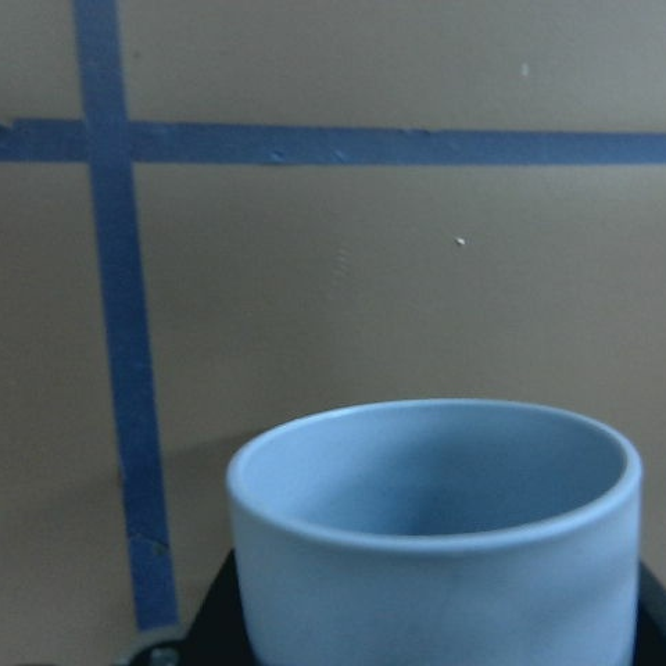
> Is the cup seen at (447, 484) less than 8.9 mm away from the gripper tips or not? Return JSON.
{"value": false}
